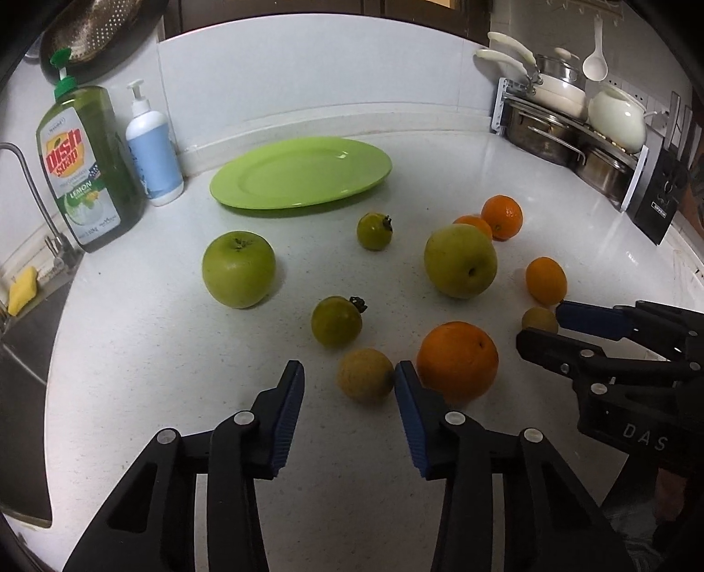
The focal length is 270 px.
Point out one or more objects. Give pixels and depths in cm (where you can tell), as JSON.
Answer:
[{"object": "white pump bottle", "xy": [152, 149], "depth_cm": 23.3}, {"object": "dish soap bottle", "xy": [86, 172]}, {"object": "green plate", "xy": [304, 172], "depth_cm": 31.0}, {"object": "sink", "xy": [26, 334]}, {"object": "brownish fruit", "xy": [364, 374], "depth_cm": 12.1}]

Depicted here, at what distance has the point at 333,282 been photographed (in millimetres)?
189

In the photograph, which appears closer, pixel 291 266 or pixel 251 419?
pixel 251 419

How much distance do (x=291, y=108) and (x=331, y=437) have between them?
1.521 ft

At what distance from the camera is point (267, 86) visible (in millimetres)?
316

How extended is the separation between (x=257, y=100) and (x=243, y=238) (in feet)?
1.10

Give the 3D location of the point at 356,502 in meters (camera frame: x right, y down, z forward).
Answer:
(0.004, 0.094, 0.099)

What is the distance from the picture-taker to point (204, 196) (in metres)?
0.29

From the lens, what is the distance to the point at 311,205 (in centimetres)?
26.0

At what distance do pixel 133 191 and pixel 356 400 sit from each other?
37.6 cm

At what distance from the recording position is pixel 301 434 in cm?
12.2

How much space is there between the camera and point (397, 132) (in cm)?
45.8

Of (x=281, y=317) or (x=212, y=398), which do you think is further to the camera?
(x=281, y=317)

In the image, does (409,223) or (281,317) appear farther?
(409,223)

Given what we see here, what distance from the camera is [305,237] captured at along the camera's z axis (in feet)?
0.74

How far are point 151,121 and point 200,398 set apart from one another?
12.88 inches

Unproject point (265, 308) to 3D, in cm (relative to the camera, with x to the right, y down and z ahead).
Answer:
(-5.6, 0.6, 17.5)

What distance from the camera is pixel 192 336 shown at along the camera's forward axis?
6.29 inches
